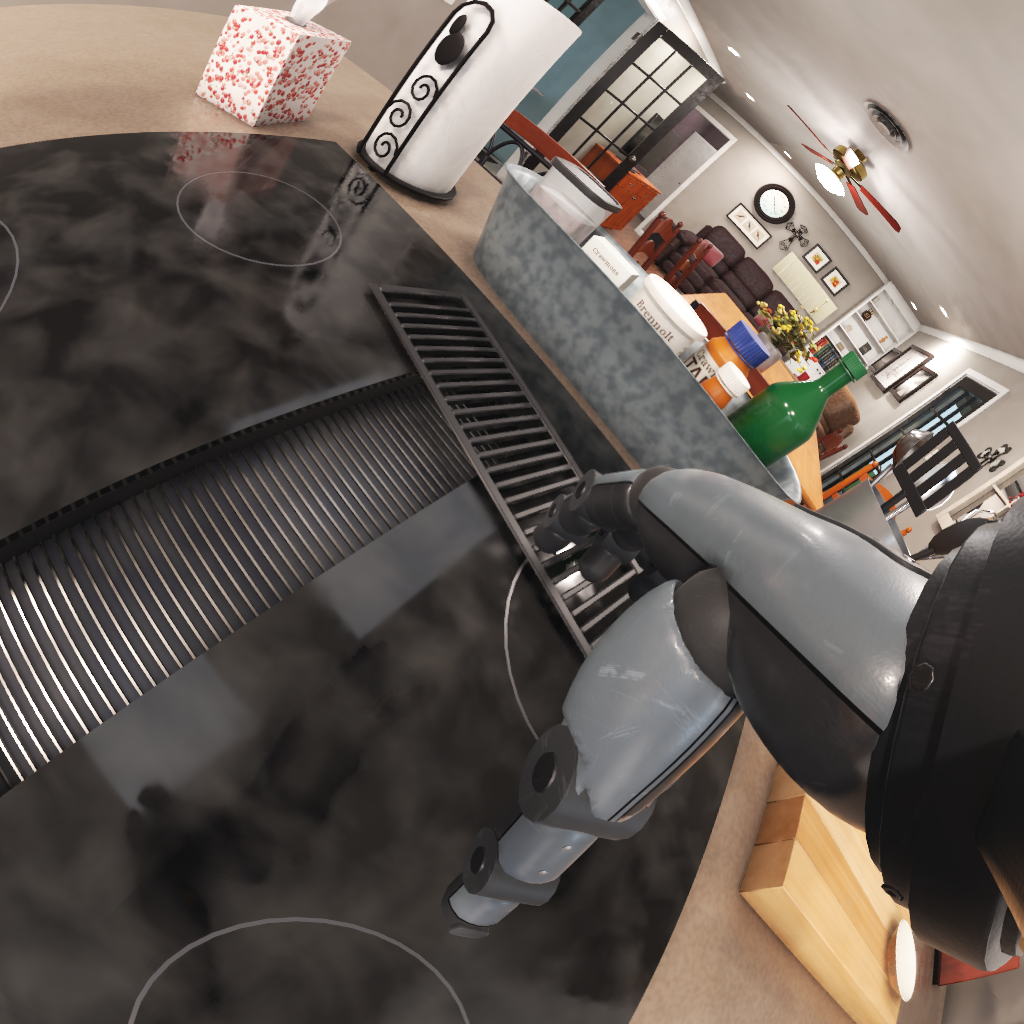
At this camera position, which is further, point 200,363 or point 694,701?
point 200,363

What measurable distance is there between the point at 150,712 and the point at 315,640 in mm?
85

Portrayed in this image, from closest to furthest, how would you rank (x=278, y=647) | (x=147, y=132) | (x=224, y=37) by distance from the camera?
1. (x=278, y=647)
2. (x=147, y=132)
3. (x=224, y=37)

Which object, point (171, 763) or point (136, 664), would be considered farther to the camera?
point (136, 664)

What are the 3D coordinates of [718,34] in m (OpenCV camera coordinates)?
(1.764, -4.078, 2.722)

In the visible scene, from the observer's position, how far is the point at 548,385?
0.474 m

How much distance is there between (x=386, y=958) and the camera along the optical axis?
15.6 cm

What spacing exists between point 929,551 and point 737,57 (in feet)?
16.631

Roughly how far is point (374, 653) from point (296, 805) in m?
0.084

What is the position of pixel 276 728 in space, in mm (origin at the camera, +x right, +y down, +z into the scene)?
(-101, 93, 188)

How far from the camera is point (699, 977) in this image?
0.237 metres

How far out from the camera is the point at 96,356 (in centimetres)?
20.4

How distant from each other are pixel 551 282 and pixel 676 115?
14.288 ft

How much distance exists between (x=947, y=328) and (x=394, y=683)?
616.0 cm

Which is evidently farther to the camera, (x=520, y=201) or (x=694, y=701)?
(x=520, y=201)

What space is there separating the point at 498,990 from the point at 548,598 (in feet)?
0.788

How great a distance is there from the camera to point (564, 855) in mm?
94

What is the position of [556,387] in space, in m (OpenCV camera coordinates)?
(0.043, -0.120, 0.482)

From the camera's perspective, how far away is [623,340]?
1.530 feet

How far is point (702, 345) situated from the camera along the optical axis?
1.708 feet

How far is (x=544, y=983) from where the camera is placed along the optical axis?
18.3 centimetres

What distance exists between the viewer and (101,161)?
0.831 ft

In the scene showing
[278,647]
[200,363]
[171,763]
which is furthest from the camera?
[200,363]
